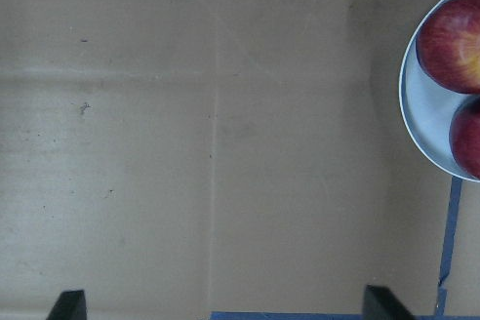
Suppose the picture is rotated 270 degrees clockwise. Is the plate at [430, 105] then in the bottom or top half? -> top
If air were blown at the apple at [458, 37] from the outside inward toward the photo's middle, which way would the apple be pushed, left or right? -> left
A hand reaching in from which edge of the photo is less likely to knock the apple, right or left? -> left
